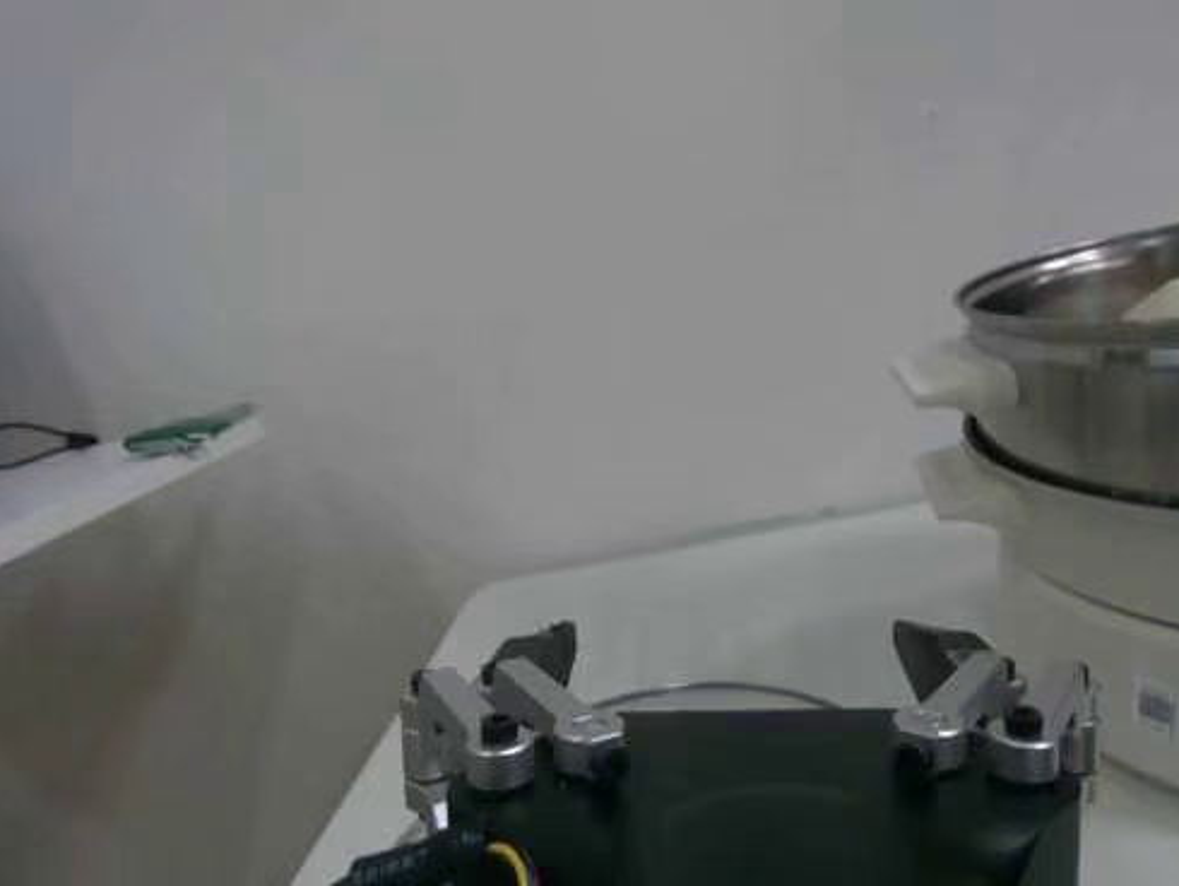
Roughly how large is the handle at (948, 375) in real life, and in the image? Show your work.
True size ≈ 5.7 cm
Edge pixels: (896, 375), (1014, 375)
Size in the image = 1014 - 896 = 118 px
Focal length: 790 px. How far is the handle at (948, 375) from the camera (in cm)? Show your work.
Depth = focal length × true size / size in the image = 790 × 5.7 / 118 = 38.2 cm
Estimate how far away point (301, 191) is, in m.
0.655
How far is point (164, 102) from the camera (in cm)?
63.8
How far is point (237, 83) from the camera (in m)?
0.632
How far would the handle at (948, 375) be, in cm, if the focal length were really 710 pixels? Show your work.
Depth = focal length × true size / size in the image = 710 × 5.7 / 118 = 34.3 cm
